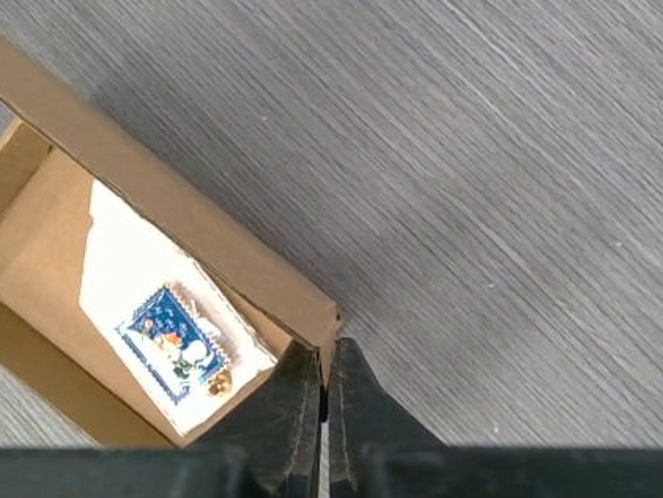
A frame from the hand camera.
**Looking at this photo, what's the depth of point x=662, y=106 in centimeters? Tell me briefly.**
It's about 22.8 cm away.

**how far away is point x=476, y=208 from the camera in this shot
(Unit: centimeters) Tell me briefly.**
Close to 23.0 cm.

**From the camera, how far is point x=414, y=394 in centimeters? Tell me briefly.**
The depth is 22.7 cm.

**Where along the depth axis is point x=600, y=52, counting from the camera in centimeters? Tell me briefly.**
Somewhere near 23.1 cm.

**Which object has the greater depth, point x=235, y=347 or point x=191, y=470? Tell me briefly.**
Probably point x=235, y=347.

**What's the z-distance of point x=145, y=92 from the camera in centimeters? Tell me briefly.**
Approximately 24.2 cm.

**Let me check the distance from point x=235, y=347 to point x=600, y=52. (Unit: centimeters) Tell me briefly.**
Best guess: 17.5 cm.

